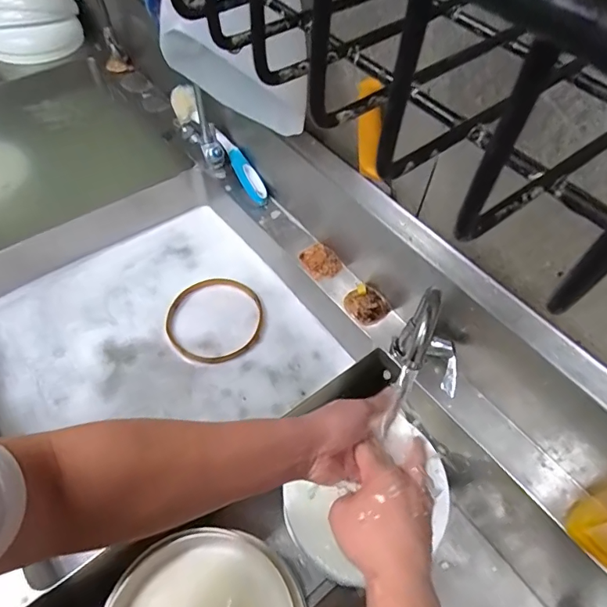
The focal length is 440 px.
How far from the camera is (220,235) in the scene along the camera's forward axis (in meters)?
0.942

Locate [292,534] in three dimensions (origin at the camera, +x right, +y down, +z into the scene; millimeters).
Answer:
(-15, 322, 619)

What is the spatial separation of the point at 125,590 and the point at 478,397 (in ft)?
1.698

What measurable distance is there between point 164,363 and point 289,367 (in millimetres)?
209

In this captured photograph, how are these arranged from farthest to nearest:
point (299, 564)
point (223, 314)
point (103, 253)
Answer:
point (103, 253) → point (223, 314) → point (299, 564)

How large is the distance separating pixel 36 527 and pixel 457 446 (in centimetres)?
64.2

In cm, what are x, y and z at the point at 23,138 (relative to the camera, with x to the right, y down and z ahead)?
(-73.6, -43.2, 116.8)

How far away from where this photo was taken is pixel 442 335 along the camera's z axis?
62.4 centimetres

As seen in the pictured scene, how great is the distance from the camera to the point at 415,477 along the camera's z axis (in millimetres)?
462

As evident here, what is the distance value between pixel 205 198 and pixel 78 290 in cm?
31.5

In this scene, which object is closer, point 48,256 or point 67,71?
point 48,256

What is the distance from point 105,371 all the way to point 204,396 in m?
0.172

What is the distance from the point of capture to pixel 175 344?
2.490 feet

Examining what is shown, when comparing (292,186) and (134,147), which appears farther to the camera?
(134,147)

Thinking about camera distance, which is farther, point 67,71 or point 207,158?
point 67,71

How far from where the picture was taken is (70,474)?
1.092ft

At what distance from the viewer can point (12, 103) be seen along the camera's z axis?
109.9 centimetres

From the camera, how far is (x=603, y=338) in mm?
462

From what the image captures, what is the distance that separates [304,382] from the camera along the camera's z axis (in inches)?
28.58

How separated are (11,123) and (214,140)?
705 millimetres

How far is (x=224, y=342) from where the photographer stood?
0.779 meters

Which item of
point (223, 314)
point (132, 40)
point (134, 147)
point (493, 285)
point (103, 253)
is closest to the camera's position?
point (493, 285)

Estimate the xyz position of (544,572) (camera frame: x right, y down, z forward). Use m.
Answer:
(0.363, 0.406, 0.672)
